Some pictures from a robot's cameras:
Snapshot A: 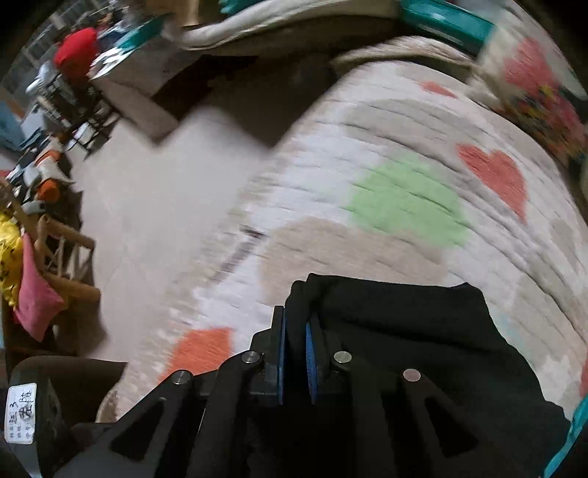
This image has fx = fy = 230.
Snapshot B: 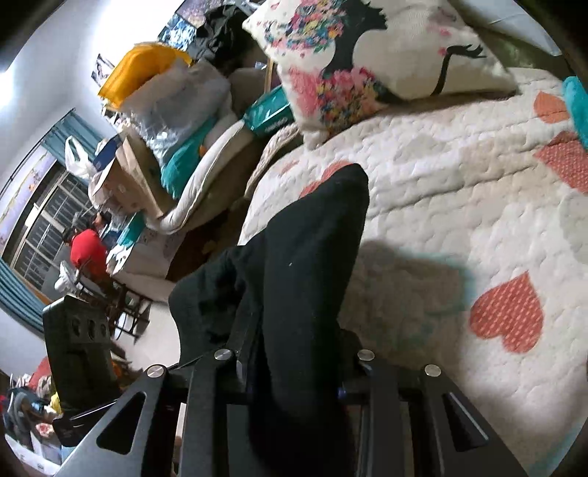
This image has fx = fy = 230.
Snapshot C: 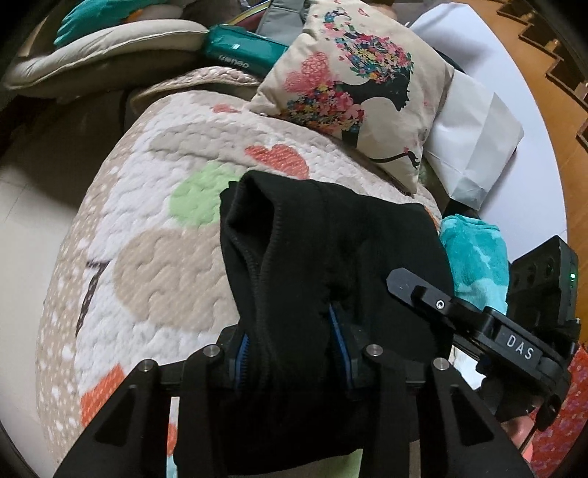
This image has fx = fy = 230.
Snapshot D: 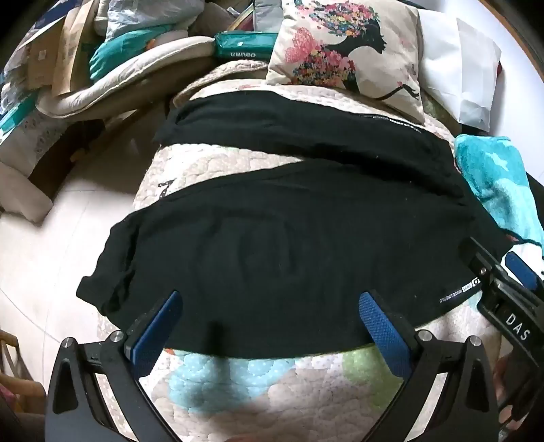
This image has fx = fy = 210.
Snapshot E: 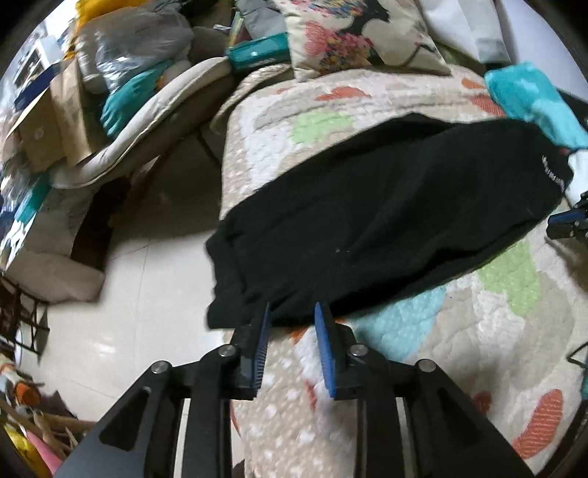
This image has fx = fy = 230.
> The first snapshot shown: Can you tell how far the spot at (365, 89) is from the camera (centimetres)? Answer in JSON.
{"estimate_cm": 20.3}
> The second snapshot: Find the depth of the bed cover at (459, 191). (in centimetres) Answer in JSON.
{"estimate_cm": 16.1}
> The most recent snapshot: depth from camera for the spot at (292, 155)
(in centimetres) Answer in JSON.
{"estimate_cm": 26.4}
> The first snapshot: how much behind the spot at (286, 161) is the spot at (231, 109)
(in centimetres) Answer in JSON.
{"estimate_cm": 54.4}
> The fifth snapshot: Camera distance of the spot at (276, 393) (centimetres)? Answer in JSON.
{"estimate_cm": 15.1}
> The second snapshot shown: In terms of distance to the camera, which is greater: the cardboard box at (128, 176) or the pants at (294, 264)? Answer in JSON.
{"estimate": "cardboard box"}
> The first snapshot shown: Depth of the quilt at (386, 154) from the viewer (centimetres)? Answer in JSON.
{"estimate_cm": 17.0}
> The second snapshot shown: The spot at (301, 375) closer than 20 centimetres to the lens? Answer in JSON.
{"estimate": true}
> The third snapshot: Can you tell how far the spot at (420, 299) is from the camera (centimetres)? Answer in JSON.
{"estimate_cm": 11.6}
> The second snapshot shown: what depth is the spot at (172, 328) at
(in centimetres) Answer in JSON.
{"estimate_cm": 116.4}
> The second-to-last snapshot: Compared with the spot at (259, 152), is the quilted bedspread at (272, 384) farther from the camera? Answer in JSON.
{"estimate": false}
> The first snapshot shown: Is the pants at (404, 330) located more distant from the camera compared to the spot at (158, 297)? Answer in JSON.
{"estimate": false}
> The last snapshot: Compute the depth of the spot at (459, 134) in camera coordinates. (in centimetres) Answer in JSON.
{"estimate_cm": 19.7}
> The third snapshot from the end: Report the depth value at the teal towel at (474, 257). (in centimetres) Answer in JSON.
{"estimate_cm": 31.3}
